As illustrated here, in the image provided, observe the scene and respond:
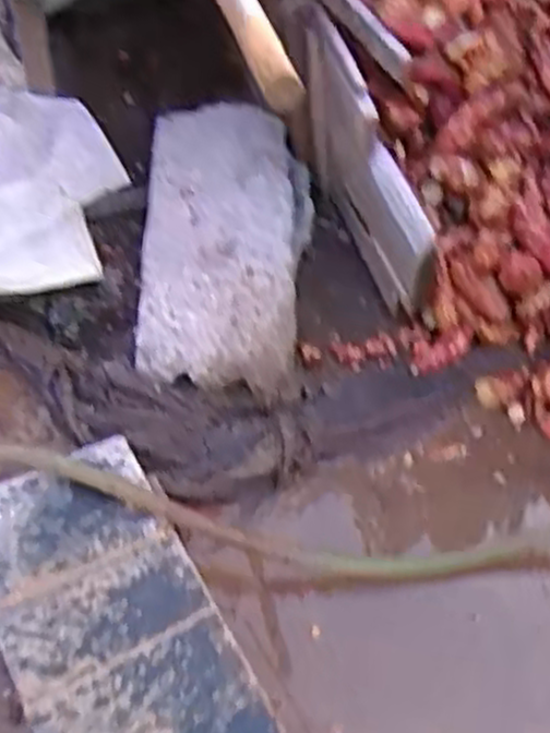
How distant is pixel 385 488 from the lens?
159.3 cm

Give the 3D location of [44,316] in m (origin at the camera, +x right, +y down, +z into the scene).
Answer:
(-0.488, -0.100, 1.893)

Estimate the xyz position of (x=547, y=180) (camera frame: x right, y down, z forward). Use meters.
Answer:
(0.523, -0.352, 1.705)

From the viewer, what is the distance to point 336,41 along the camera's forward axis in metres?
1.731

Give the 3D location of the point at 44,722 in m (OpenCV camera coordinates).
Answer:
(-0.339, 0.523, 1.243)

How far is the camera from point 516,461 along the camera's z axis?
1616 millimetres

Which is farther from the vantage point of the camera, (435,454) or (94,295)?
(94,295)

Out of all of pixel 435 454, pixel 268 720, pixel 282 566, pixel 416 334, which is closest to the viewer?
pixel 268 720

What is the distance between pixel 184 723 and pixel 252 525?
419mm

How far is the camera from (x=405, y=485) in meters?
1.599

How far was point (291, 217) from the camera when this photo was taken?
1.879m

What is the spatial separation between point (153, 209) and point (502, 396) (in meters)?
0.832

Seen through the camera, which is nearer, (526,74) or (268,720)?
(268,720)

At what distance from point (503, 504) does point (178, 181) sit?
0.975 m

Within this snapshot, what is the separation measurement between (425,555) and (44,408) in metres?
0.779

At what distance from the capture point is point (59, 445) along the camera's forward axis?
1.654m

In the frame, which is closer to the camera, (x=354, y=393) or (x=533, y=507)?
(x=533, y=507)

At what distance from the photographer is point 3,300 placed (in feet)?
6.125

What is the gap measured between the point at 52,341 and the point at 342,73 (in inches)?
30.87

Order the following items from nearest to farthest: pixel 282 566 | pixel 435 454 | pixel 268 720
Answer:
pixel 268 720 < pixel 282 566 < pixel 435 454

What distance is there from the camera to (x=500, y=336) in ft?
5.639

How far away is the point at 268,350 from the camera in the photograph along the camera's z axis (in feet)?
5.555

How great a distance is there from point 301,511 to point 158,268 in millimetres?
569
